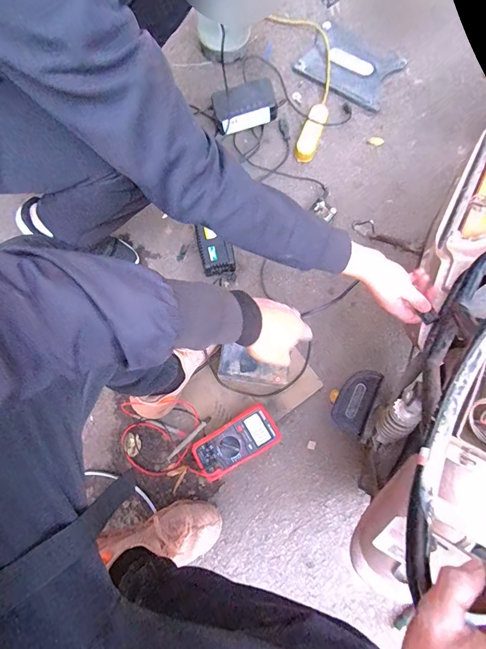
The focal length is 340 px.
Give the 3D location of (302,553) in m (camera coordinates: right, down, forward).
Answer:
(0.128, 0.496, 0.744)

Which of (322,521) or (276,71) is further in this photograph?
(276,71)

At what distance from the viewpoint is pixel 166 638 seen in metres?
0.35

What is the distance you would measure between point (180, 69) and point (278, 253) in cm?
82.6

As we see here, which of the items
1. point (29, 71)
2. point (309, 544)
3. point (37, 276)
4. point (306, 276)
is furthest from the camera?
point (306, 276)

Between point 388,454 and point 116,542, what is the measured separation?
52.1cm

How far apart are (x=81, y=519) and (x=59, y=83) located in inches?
16.40

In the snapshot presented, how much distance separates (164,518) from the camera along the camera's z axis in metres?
0.68

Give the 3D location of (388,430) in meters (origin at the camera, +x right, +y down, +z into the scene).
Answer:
(0.227, 0.166, 0.538)

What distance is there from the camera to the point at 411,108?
3.292 ft

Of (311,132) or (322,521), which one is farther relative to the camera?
(311,132)

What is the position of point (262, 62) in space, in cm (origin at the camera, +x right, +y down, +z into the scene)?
(5.9, -78.0, 102.4)

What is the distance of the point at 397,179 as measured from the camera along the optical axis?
0.97 metres

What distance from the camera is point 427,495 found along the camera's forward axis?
0.33 metres

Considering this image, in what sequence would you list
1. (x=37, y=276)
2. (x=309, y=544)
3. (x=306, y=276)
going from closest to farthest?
1. (x=37, y=276)
2. (x=309, y=544)
3. (x=306, y=276)

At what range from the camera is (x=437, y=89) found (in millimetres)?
1012

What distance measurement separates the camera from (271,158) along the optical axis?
94.3 centimetres

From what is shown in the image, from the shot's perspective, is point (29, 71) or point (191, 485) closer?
point (29, 71)

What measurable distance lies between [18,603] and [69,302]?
0.869 ft

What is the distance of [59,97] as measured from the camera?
1.090 feet

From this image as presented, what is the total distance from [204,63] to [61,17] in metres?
0.85

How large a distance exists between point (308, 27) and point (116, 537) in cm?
143.3

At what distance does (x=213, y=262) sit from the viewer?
823mm
